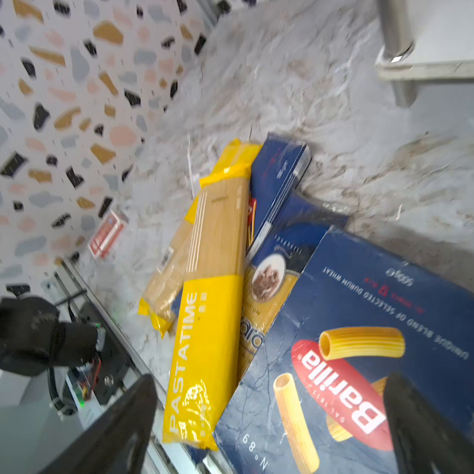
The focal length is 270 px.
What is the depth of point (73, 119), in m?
0.605
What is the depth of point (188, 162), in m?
0.533
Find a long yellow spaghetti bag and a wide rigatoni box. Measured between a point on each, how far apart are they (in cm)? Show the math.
Long yellow spaghetti bag: pixel (204, 362), depth ≈ 27.4 cm
Wide rigatoni box: pixel (372, 318), depth ≈ 19.5 cm
Gap across the image ≈ 15.8 cm
Depth gap = 27.4 - 19.5 = 7.9 cm
Total distance = sqrt(gap across the image^2 + depth gap^2) = sqrt(15.8^2 + 7.9^2) = 17.7 cm
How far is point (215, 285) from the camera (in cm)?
30.8
